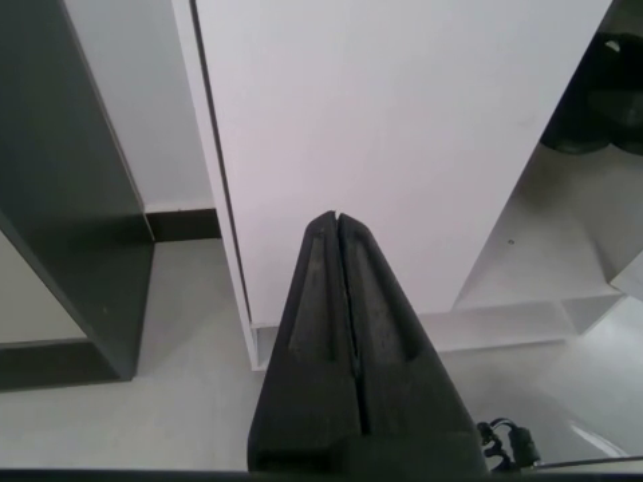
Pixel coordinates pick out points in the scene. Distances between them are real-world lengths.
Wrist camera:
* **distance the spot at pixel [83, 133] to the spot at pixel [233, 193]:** 257 millimeters
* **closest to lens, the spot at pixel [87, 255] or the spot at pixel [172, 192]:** The spot at pixel [87, 255]
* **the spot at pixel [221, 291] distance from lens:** 670 millimeters
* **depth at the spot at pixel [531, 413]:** 582 millimeters
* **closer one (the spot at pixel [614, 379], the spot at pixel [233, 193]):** The spot at pixel [233, 193]
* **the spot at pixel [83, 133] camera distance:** 484 millimeters
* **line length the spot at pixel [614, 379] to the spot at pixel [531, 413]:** 138 millimeters
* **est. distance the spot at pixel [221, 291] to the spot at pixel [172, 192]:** 171 millimeters
